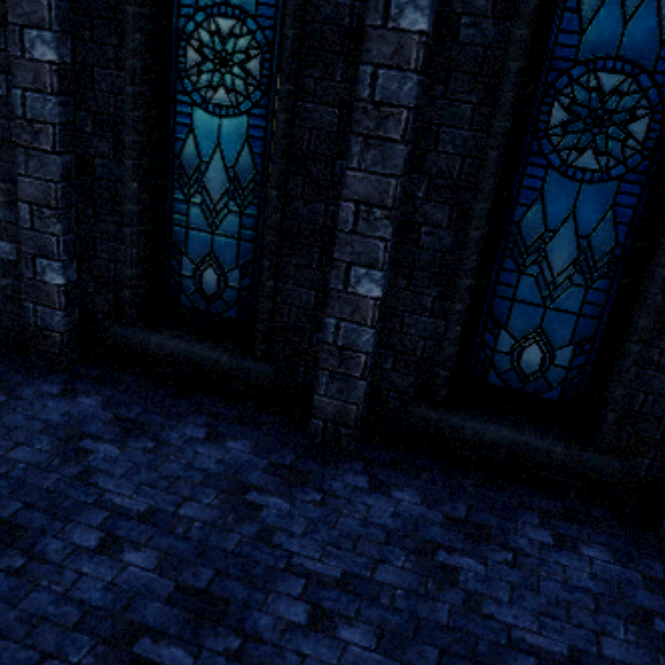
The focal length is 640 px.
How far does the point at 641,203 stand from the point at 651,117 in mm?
612

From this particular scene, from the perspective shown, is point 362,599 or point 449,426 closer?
point 362,599

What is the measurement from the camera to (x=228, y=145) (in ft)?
18.4

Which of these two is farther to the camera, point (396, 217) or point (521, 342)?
point (521, 342)

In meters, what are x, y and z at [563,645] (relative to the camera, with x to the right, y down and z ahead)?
(1.46, 1.98, 4.04)

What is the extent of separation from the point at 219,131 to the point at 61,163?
1424 mm

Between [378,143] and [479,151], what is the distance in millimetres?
757

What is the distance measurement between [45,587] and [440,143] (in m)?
4.03

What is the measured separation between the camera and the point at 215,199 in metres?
5.82

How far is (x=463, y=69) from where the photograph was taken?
15.1ft

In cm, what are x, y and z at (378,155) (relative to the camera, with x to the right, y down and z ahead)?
(35, -131, 474)

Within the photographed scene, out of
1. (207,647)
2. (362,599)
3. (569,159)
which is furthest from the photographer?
(569,159)

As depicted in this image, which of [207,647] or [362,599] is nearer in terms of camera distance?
[207,647]

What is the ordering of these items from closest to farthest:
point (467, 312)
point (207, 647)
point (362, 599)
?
point (207, 647) → point (362, 599) → point (467, 312)

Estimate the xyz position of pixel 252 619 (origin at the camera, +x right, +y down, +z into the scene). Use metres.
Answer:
(-0.49, 1.75, 3.92)

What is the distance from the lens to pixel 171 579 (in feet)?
13.5

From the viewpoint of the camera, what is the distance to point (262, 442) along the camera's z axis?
568 centimetres

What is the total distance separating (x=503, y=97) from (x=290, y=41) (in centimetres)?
163

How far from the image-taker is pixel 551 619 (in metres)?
4.23

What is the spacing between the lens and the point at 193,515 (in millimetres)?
4709

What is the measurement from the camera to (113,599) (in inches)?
155

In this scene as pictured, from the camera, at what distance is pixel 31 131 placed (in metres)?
5.58

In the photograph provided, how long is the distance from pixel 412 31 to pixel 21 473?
4288 mm
